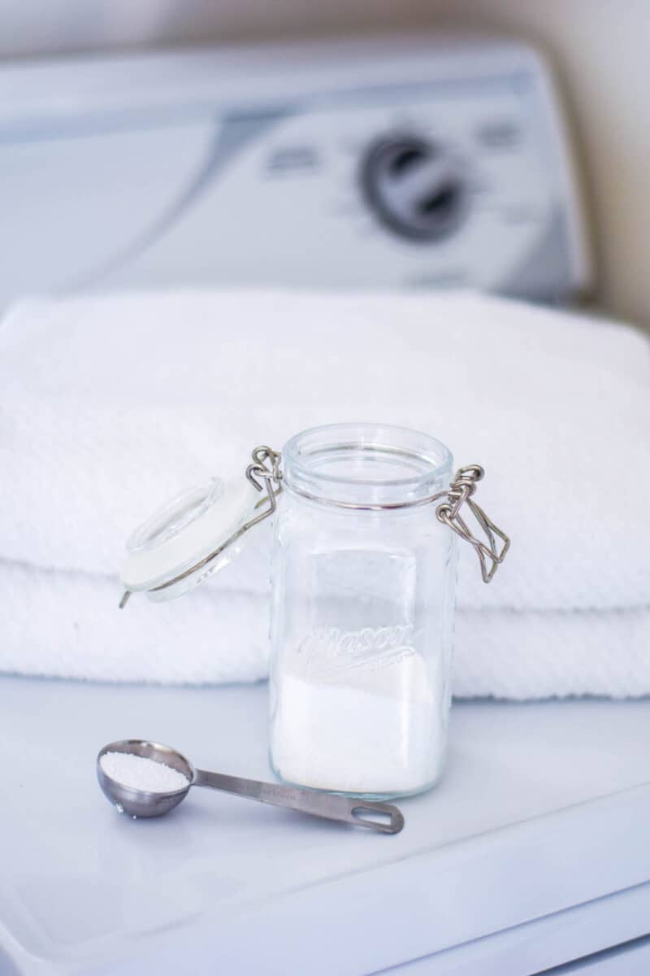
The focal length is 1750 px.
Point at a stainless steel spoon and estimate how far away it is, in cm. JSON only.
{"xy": [238, 786], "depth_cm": 62.8}
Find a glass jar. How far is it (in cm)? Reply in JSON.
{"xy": [343, 594], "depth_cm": 64.3}
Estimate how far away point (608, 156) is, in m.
1.230
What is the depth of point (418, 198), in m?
1.156
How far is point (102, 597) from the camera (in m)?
0.711
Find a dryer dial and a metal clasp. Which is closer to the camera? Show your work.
Dryer dial: pixel (414, 186), depth ≈ 115.2 cm
Metal clasp: pixel (461, 526), depth ≈ 64.1 cm
Depths: 64.1 < 115.2
Closer: metal clasp
